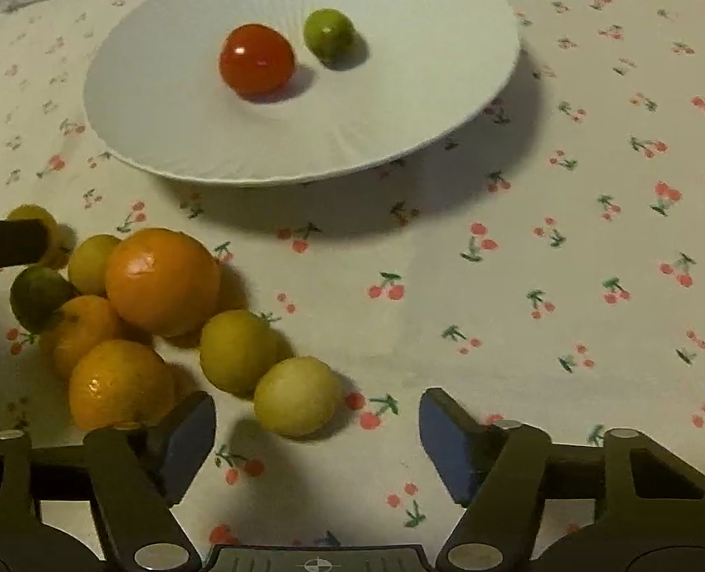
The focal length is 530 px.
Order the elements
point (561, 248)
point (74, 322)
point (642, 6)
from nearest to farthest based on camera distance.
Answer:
point (74, 322)
point (561, 248)
point (642, 6)

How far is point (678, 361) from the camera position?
0.16 m

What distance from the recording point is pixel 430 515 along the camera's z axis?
152mm

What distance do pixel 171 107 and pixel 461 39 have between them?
14.5 centimetres

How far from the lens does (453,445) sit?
10.5 cm

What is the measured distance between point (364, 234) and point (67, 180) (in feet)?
0.55

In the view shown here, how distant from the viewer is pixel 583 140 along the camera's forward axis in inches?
8.79

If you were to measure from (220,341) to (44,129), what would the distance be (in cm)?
21.1

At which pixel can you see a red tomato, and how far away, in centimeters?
(256,61), 23.9 centimeters

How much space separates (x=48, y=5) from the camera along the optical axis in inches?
14.91

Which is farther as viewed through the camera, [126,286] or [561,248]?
[561,248]

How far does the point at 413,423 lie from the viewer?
0.17 m

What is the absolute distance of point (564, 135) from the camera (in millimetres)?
227

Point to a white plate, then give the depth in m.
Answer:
[175,121], 0.232 m

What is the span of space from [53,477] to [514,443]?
0.08 m

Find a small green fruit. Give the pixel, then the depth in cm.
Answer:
[328,36], 25.2 cm

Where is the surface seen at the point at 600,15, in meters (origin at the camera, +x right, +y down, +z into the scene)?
(0.151, -0.160, 0.267)

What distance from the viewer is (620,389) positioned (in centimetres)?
16.3

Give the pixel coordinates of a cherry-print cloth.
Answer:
(605,278)

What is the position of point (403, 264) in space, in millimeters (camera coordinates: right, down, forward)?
(19, -8, 201)

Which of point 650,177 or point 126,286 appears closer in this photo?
point 126,286
